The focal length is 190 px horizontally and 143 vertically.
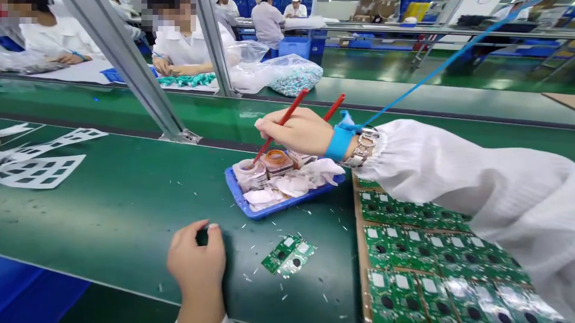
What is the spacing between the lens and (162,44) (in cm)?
91.7

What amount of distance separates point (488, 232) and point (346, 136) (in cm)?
17.3

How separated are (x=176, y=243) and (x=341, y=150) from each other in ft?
0.948

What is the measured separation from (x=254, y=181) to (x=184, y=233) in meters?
0.142

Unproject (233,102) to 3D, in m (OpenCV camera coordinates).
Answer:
(-0.225, -0.328, 0.736)

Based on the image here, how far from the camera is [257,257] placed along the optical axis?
0.328 meters

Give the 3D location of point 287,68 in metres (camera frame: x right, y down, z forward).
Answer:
(0.001, -0.481, 0.673)

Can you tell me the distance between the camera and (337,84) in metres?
2.768

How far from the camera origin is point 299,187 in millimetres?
331

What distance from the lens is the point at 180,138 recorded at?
49.9 centimetres

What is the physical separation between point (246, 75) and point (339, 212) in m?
0.731

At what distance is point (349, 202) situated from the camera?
405mm

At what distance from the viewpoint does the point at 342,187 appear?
0.432m

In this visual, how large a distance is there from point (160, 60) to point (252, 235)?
109.5cm

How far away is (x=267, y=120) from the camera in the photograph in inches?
8.62

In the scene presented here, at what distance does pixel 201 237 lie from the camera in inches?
11.60

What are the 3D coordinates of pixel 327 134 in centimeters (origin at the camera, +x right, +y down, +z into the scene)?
(4.3, -3.9, 20.0)

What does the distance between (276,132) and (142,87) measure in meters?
0.350
